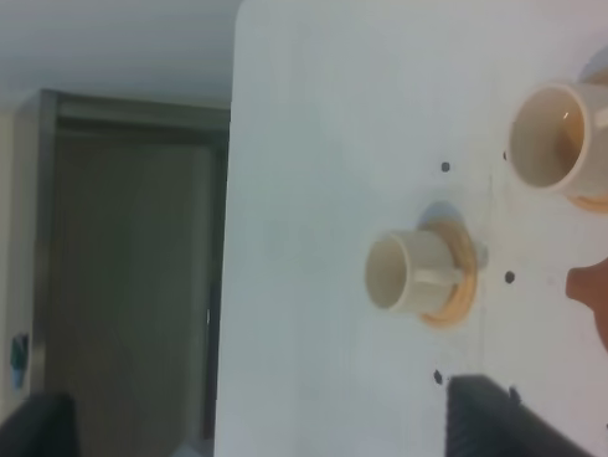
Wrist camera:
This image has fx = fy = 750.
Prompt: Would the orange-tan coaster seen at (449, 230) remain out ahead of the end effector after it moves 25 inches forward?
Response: no

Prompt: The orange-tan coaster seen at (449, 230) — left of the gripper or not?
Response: no

